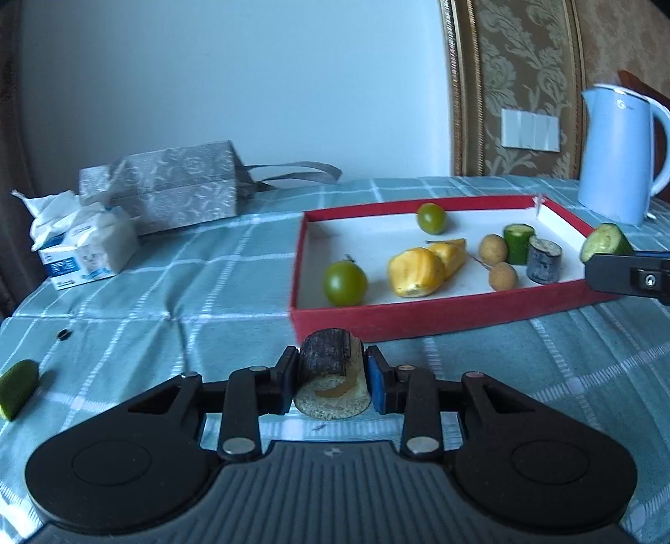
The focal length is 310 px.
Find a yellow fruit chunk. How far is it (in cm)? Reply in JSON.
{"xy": [415, 270], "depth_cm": 23.3}
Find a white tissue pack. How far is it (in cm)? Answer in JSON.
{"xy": [84, 242], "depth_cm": 30.4}
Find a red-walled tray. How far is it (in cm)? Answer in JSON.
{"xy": [373, 233], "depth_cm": 34.6}
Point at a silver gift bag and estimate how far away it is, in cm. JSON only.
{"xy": [173, 188], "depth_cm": 41.9}
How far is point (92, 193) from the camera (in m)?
0.388
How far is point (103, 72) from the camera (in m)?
0.525
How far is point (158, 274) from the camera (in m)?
0.327
